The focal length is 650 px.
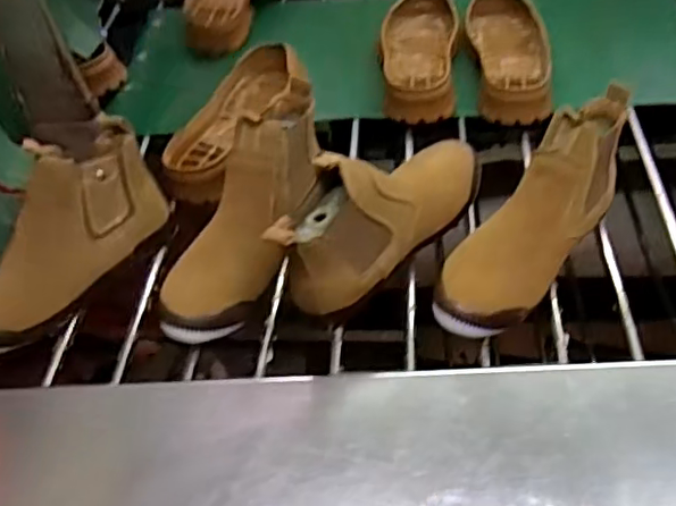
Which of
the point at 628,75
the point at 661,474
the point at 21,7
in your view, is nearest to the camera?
the point at 661,474

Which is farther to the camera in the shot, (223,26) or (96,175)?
(223,26)

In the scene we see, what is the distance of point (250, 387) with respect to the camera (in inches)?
22.88

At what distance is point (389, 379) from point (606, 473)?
7.52 inches

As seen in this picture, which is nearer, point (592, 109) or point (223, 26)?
point (592, 109)

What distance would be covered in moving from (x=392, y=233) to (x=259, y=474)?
25.9cm

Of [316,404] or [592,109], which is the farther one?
[592,109]

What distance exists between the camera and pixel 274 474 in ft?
1.66

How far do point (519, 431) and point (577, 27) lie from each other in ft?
2.48

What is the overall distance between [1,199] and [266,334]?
335mm

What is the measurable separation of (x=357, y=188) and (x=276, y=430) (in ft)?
0.73

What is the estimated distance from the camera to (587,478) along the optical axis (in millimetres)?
464

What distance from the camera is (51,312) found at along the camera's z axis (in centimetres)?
69.2

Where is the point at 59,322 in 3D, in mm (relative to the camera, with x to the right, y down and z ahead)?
(-286, 77, 701)

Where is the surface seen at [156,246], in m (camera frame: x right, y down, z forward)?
(-0.202, -0.002, 0.762)

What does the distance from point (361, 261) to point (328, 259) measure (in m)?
0.04

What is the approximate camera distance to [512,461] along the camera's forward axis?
0.48 m

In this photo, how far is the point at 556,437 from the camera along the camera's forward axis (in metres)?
0.49

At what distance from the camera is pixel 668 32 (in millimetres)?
954

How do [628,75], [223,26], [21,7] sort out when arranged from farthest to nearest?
[223,26]
[628,75]
[21,7]

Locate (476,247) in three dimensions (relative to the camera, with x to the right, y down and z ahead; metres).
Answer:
(0.133, -0.003, 0.615)

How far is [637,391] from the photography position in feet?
1.66

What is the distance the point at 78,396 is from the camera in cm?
62.7
